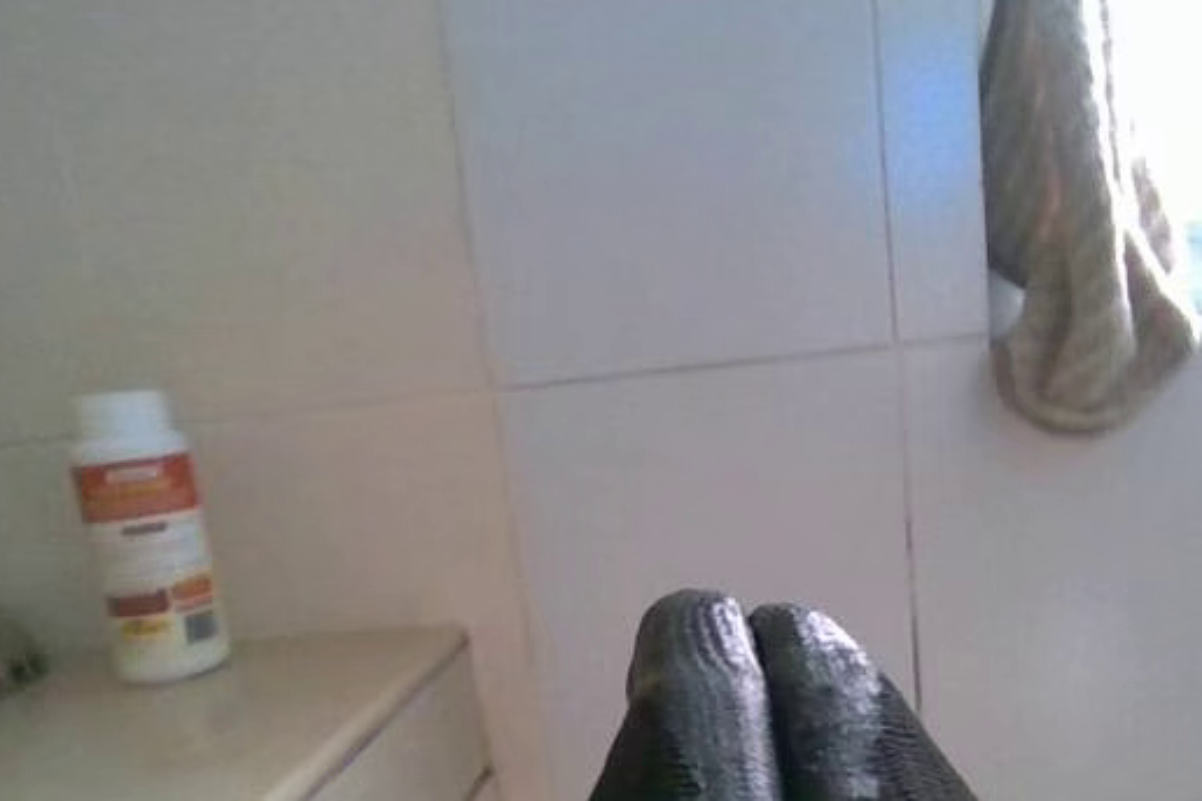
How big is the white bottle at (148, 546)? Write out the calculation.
Physical size ≈ 17.9 cm
Endpoints: (116, 394), (177, 677)
Size in pixels = √((177 - 116)² + (677 - 394)²) = 289 px
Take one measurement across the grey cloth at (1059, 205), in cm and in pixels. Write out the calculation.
Physical size ≈ 10.0 cm
Endpoints: (988, 210), (1161, 200)
Size in pixels = √((1161 - 988)² + (210 - 200)²) = 173 px
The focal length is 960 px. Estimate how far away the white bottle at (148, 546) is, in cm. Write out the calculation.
Depth = focal length · physical size / size in pixels = 960 · 17.9 / 289 = 59.5 cm
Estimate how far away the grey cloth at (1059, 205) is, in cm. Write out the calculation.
Depth = focal length · physical size / size in pixels = 960 · 10.0 / 173 = 55.5 cm
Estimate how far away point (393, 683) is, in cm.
56.2
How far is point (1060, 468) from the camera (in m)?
0.607
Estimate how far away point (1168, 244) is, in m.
0.567
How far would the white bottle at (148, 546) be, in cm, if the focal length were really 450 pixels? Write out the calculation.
Depth = focal length · physical size / size in pixels = 450 · 17.9 / 289 = 27.9 cm
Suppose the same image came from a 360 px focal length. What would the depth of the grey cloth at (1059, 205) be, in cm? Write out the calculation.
Depth = focal length · physical size / size in pixels = 360 · 10.0 / 173 = 20.8 cm
